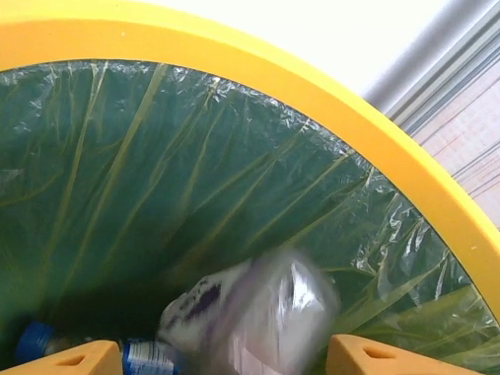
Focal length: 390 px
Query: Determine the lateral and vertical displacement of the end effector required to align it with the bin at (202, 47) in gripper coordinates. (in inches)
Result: 0.3 left / 2.5 up
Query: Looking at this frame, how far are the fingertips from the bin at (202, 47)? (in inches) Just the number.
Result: 5.0
